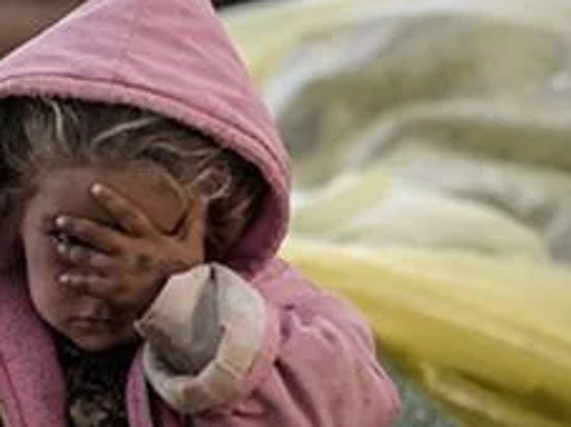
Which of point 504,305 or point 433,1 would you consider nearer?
point 504,305

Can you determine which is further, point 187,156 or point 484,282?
point 484,282

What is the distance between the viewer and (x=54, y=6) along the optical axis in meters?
7.43

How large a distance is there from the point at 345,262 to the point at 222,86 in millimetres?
571

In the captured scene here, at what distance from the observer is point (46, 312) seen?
1.02m

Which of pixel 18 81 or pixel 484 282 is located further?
pixel 484 282

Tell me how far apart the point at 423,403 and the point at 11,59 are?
62 cm

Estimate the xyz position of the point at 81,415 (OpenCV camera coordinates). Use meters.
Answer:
(-0.12, 0.12, 1.05)

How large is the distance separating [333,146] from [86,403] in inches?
43.4

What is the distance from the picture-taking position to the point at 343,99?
214cm

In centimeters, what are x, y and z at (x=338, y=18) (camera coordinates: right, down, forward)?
(6, -23, 224)

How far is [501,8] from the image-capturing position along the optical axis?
7.09 feet

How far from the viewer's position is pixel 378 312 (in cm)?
156

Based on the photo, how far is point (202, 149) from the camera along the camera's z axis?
3.26 feet

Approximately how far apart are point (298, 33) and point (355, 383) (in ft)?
4.12

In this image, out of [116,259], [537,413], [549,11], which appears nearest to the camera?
[116,259]

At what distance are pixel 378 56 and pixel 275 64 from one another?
0.12 metres

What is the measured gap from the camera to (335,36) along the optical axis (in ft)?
7.26

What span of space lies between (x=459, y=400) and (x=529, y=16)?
2.31 ft

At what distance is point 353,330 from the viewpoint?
3.40ft

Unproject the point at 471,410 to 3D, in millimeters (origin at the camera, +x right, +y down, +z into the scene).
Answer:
(158, 168, 1579)

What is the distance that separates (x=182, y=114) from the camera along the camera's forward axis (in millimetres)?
972

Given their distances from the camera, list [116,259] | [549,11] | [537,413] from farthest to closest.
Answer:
[549,11] → [537,413] → [116,259]
